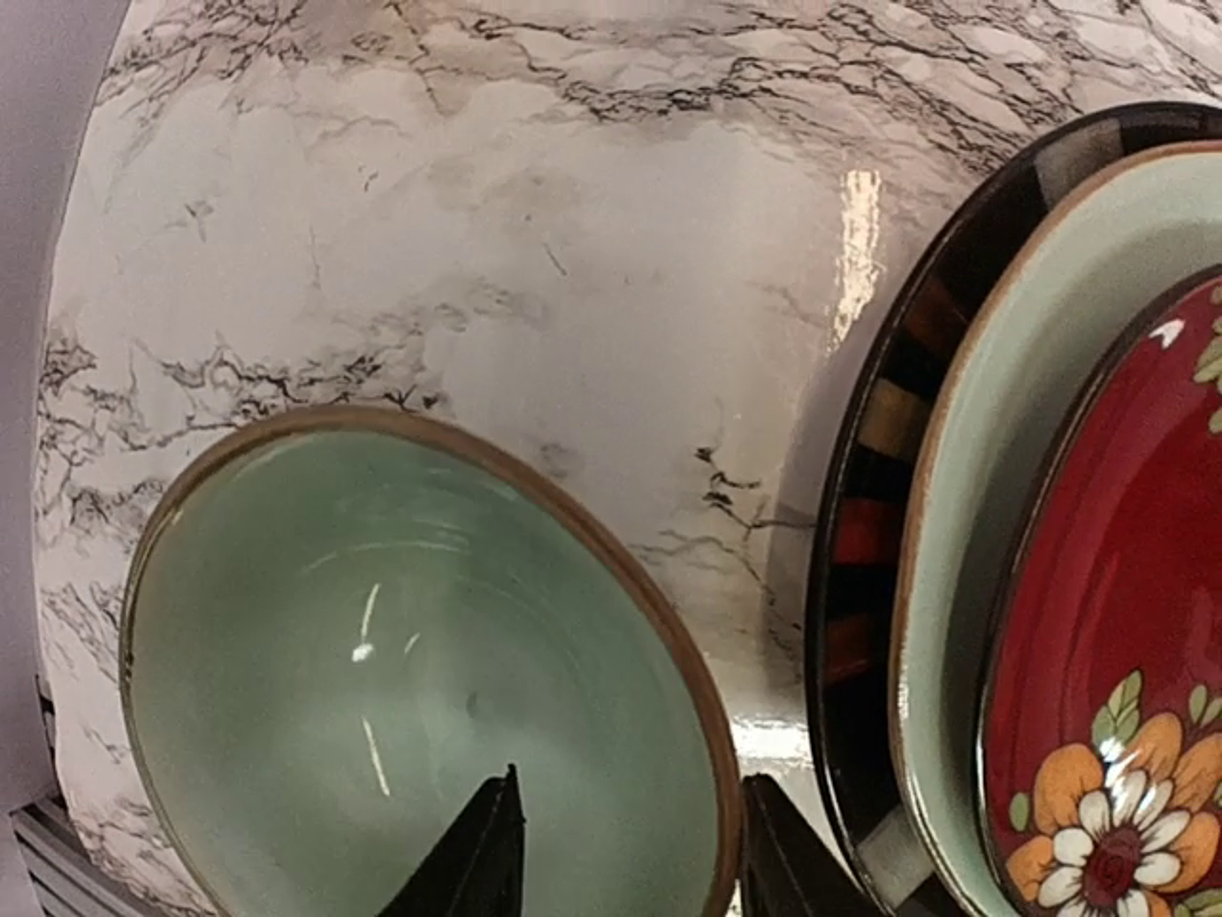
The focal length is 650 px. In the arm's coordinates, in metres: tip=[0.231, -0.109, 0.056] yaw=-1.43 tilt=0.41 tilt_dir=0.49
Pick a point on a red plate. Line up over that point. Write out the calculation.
Red plate: at (1100, 725)
Where the gripper would land: (662, 691)
Error right in the image ≈ 0.095 m
Error up in the image ≈ 0.000 m
Image right, in the arm's axes = (cos(yaw), sin(yaw)) = (cos(-1.43), sin(-1.43)) = (0.140, -0.990)
Image up, in the arm's axes = (-sin(yaw), cos(yaw)) = (0.990, 0.140)
Move = error right * image right + error up * image up = 0.095 * (0.140, -0.990) + 0.000 * (0.990, 0.140) = (0.013, -0.094) m
Target = tip + move = (0.231, -0.109) + (0.013, -0.094) = (0.244, -0.203) m
Distance to move = sqrt(0.013^2 + (-0.094)^2) = 0.095 m
Lined up before the move (within 0.02 m)? 0.095 >= 0.02, so no
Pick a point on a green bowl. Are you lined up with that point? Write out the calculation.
Green bowl: at (430, 610)
Where the gripper would land: (662, 691)
Error right in the image ≈ -0.052 m
Error up in the image ≈ 0.020 m
Image right, in the arm's axes = (cos(yaw), sin(yaw)) = (cos(-1.43), sin(-1.43)) = (0.140, -0.990)
Image up, in the arm's axes = (-sin(yaw), cos(yaw)) = (0.990, 0.140)
Move = error right * image right + error up * image up = -0.052 * (0.140, -0.990) + 0.020 * (0.990, 0.140) = (0.013, 0.054) m
Target = tip + move = (0.231, -0.109) + (0.013, 0.054) = (0.244, -0.055) m
Distance to move = sqrt(0.013^2 + 0.054^2) = 0.056 m
Lined up (within 0.02 m)? 0.056 >= 0.02, so no
